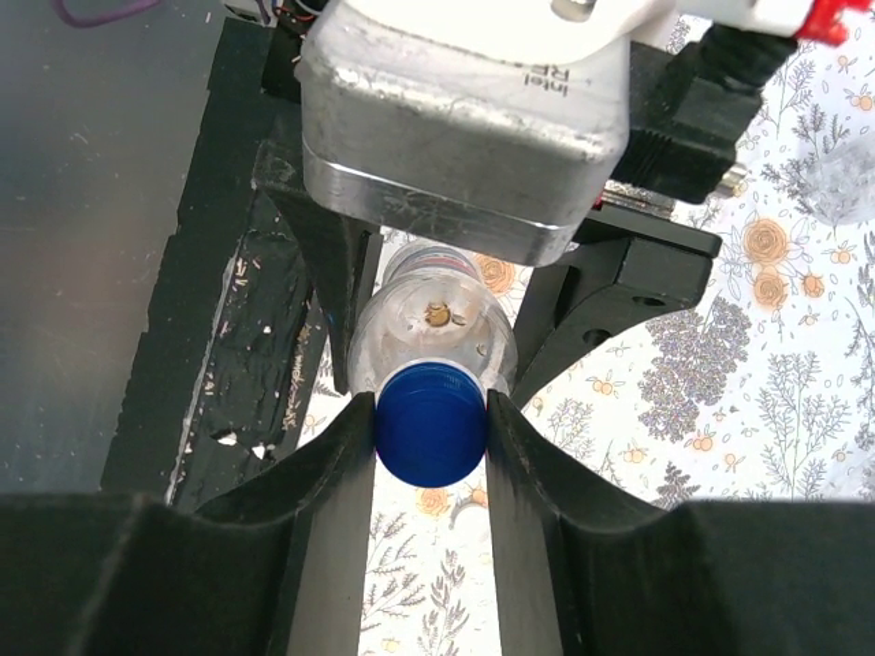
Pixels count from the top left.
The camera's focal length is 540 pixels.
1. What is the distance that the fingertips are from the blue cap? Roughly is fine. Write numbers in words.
Fifteen millimetres
